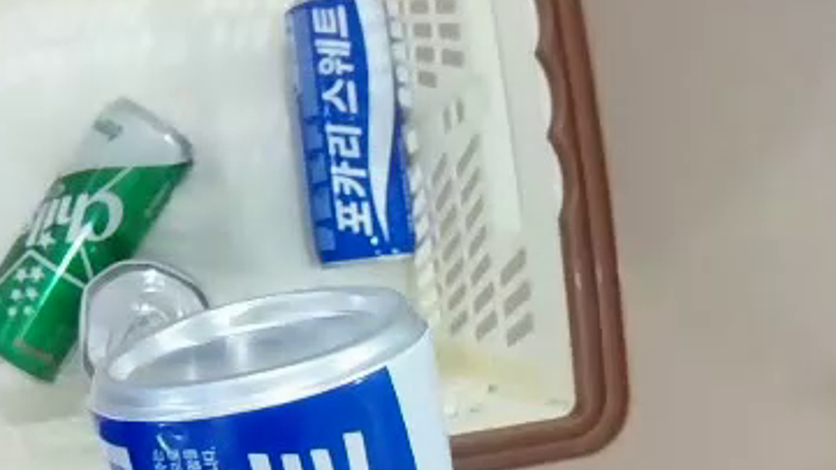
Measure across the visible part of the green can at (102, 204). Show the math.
Actual size ≈ 13.1 cm
Edge pixels: (3, 359), (159, 118)
Size in the image = √((159 - 3)² + (359 - 118)²) = 287 px
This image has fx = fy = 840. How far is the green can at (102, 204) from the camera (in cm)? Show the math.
Distance = focal length · actual size / size in the image = 840 · 13.1 / 287 = 38.3 cm
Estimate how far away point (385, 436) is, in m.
0.11
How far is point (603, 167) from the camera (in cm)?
24.3
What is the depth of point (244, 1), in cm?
41.8
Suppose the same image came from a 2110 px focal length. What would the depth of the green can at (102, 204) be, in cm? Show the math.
Distance = focal length · actual size / size in the image = 2110 · 13.1 / 287 = 96.3 cm
